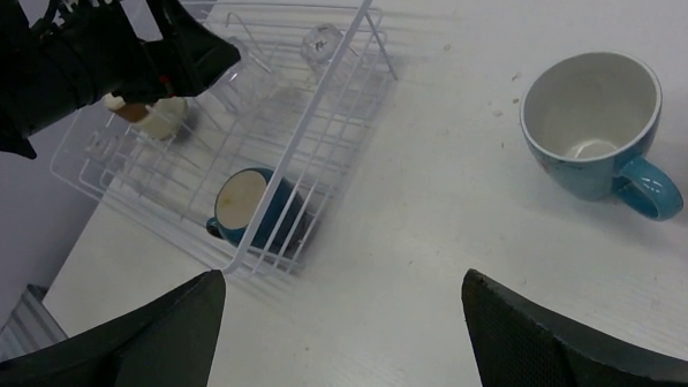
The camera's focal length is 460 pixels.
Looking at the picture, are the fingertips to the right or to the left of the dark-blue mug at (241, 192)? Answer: right
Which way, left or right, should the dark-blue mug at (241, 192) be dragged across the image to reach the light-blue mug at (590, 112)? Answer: right
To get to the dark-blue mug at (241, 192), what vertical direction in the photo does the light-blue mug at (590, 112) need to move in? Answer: down
